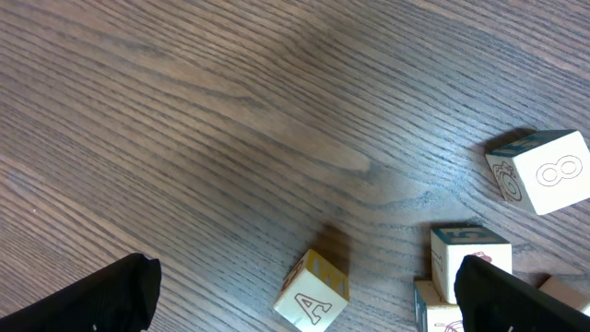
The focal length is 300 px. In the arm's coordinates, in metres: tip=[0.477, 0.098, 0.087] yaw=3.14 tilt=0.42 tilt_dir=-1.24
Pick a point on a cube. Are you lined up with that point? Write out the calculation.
Cube: pixel (539, 166)
Going straight down, the gripper lands at: (316, 212)
Error right in the picture: about 0.106 m
Error up in the picture: about 0.032 m
Picture right, in the arm's axes = (cos(yaw), sin(yaw)) = (cos(3.14), sin(3.14)) = (-1.000, 0.002)
Picture up, in the arm's axes = (-sin(yaw), cos(yaw)) = (-0.002, -1.000)
Move = error right * picture right + error up * picture up = 0.106 * (-1.000, 0.002) + 0.032 * (-0.002, -1.000) = (-0.106, -0.032) m
New position = tip + move = (0.477, 0.098) + (-0.106, -0.032) = (0.371, 0.066) m
Length of the move = sqrt((-0.106)^2 + (-0.032)^2) = 0.111 m
Lined up (within 0.02 m)? 0.111 >= 0.02, so no
